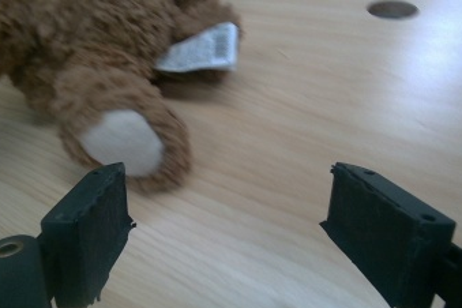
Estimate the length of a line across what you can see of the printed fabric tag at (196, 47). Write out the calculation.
Physical size ≈ 5.8 cm
Edges: (170, 49), (238, 45)
Size in the image = √((238 − 170)² + (49 − 45)²) = 68 px
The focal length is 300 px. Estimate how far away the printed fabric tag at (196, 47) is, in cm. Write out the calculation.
Depth = focal length × physical size ÷ size in the image = 300 × 5.8 ÷ 68 = 25.6 cm
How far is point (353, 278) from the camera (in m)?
0.149
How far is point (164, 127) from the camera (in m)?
0.183
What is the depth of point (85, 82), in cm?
18.6
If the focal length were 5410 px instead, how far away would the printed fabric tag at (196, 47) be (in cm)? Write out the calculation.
Depth = focal length × physical size ÷ size in the image = 5410 × 5.8 ÷ 68 = 461.4 cm
